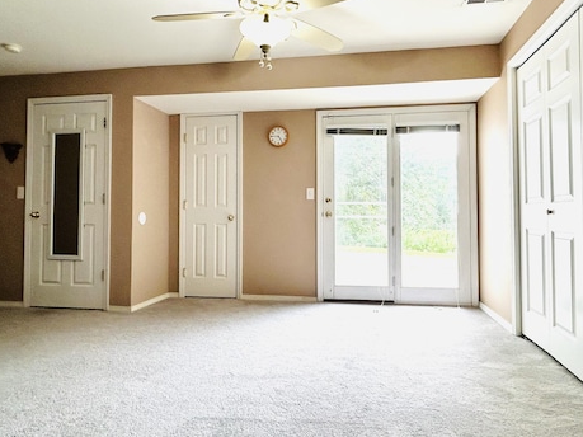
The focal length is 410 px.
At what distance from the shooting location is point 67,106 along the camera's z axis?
425 cm

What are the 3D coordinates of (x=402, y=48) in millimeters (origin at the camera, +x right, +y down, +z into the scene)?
(985, -1510, 3527)

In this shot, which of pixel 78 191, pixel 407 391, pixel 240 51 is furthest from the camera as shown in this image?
pixel 78 191

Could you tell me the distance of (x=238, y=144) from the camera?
15.2 ft

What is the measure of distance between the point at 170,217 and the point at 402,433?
372 centimetres

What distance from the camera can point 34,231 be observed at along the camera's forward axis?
171 inches

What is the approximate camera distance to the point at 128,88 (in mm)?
4106

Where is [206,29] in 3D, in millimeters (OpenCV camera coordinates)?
(-664, -1486, 3185)

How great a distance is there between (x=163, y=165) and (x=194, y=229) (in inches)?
31.7

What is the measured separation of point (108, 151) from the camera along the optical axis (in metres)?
4.15

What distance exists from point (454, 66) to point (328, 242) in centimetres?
214

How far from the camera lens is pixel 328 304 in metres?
4.34

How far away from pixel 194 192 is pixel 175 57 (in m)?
1.52

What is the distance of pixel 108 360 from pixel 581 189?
118 inches

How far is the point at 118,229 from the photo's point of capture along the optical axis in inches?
163

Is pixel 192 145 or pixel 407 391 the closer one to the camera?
pixel 407 391

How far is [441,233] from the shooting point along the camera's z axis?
423cm

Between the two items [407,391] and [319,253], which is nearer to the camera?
[407,391]

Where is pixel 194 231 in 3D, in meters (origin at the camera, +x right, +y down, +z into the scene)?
(-1.10, 0.15, 4.75)

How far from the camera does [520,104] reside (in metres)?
3.01

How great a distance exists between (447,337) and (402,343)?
16.3 inches

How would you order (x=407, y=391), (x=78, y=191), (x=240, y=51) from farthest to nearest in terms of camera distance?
(x=78, y=191) > (x=240, y=51) > (x=407, y=391)

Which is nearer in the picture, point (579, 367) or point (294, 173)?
point (579, 367)
